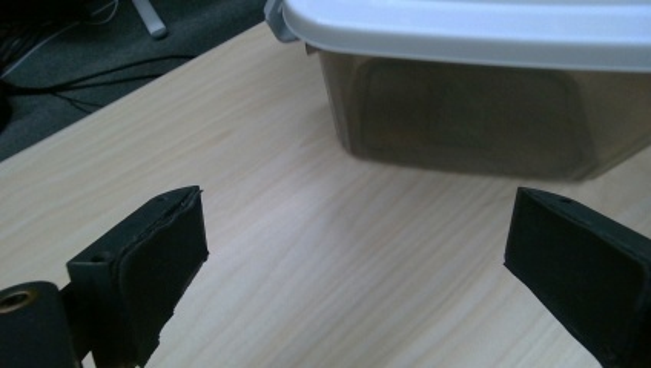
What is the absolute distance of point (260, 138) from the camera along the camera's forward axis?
0.291 m

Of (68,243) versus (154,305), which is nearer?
(154,305)

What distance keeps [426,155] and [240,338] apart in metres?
0.181

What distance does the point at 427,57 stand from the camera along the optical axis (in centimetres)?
16.3

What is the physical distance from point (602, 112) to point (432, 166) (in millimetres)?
108

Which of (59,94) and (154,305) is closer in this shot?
(154,305)

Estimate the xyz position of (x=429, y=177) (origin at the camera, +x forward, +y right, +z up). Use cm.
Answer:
(25.7, 8.0, 0.6)

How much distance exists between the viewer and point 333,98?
228 millimetres

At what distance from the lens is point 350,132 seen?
247 millimetres

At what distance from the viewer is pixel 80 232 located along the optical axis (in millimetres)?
260

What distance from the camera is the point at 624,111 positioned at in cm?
18.4

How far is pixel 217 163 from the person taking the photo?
0.282 metres

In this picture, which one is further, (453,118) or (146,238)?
(453,118)

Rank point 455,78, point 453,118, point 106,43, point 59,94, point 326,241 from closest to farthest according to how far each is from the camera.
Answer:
point 455,78 → point 453,118 → point 326,241 → point 59,94 → point 106,43

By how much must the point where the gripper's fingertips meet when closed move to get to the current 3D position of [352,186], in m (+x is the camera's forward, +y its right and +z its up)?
(0.146, 0.011, 0.006)

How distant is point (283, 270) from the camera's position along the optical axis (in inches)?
9.08

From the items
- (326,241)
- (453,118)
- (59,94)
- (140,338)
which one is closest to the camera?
(140,338)

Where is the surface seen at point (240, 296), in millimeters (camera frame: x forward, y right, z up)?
(224, -58, -76)

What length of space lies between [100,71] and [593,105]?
163.3 centimetres

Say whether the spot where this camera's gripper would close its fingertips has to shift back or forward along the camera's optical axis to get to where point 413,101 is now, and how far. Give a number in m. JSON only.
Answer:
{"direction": "forward", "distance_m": 0.093}

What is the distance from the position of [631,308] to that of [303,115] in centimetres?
26.6

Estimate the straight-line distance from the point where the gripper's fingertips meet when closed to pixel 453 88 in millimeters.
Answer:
119

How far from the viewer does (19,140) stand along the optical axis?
3.926 ft

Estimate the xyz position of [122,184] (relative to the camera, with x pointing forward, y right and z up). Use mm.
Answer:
(279, -172, 0)

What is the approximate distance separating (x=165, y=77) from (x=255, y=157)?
0.503 ft

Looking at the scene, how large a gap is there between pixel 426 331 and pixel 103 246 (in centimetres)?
19.2

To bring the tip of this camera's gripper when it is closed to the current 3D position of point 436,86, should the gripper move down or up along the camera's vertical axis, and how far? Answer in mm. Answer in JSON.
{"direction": "up", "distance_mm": 64}
